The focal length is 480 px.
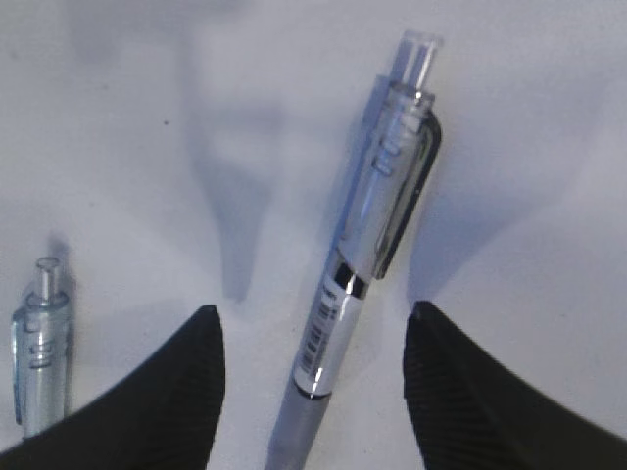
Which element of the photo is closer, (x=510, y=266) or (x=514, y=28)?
(x=514, y=28)

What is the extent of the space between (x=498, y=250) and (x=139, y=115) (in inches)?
3.77

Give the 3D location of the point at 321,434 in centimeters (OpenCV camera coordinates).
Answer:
(0.2, 6.7, 14.9)

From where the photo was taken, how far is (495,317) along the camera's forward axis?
131 mm

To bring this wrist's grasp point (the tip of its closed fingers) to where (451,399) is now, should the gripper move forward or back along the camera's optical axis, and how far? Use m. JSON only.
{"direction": "back", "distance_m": 0.034}

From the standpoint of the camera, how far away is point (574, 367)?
0.442ft

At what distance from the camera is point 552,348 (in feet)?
0.437

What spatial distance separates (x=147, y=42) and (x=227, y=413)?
10.8cm

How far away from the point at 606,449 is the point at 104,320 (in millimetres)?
125

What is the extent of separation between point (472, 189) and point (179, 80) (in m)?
0.075

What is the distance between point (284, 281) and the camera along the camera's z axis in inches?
5.15

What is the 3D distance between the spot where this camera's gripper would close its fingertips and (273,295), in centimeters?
1.6

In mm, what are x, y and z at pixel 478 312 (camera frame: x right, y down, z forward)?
(44, 26, 131)

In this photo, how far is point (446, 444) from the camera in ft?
0.295

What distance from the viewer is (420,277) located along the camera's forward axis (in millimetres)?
128

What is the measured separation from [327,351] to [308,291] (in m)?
0.017

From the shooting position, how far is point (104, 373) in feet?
0.479

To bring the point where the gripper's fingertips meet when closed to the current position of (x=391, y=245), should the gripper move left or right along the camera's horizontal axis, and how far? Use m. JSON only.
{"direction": "right", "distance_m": 0.020}

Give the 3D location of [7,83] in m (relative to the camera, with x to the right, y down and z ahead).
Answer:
(-0.074, -0.032, 0.117)

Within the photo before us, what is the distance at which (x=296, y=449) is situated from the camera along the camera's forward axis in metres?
0.138

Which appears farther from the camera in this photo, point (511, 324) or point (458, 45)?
point (511, 324)

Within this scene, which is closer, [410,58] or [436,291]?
[410,58]

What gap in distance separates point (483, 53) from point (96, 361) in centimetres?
13.5

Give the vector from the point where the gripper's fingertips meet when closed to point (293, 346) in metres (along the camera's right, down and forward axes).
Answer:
(-0.005, 0.012, 0.017)

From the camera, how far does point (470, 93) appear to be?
0.110 meters
